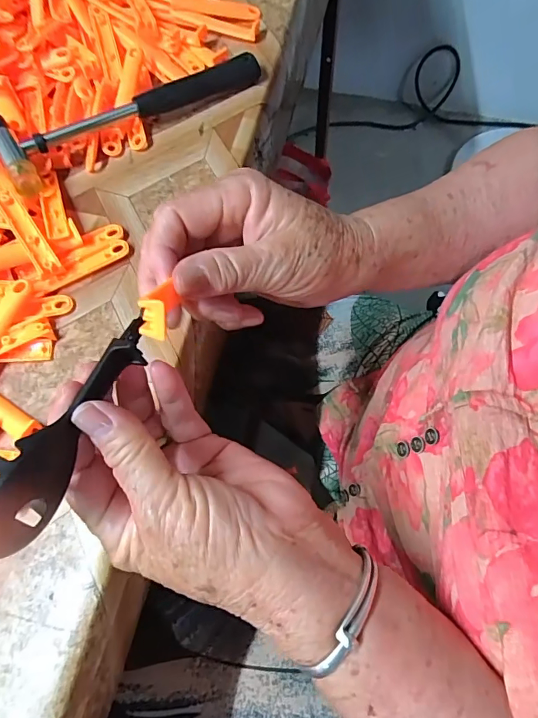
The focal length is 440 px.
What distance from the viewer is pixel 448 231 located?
11.01 inches

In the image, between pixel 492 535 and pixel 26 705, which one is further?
pixel 26 705

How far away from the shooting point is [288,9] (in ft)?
1.37

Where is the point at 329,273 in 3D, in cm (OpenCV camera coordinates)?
(3.2, -4.4, 23.0)

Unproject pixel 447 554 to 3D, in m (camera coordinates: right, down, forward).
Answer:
(0.097, 0.106, 0.231)

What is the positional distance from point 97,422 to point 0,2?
1.225 ft

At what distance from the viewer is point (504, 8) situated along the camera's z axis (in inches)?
53.05

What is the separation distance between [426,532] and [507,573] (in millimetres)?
94

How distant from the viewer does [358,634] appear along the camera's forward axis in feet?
0.59

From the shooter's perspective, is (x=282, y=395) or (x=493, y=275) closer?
(x=493, y=275)

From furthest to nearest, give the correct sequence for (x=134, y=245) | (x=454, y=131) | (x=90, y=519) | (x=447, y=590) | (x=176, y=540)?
(x=454, y=131), (x=134, y=245), (x=447, y=590), (x=90, y=519), (x=176, y=540)

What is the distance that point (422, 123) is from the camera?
4.660ft

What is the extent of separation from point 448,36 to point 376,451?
152.6 centimetres

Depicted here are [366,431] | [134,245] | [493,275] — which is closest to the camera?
[493,275]

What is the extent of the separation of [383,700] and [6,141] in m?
0.39

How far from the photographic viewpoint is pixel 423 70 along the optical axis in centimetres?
134.2

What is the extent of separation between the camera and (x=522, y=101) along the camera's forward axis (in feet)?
5.11

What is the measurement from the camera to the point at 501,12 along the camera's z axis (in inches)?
53.06

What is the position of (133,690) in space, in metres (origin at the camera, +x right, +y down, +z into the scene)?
(-0.100, 0.248, 0.326)

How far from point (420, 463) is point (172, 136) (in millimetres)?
307

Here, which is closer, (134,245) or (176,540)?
(176,540)

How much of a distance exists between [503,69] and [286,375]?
160.6 centimetres

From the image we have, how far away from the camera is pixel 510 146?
30.7 cm
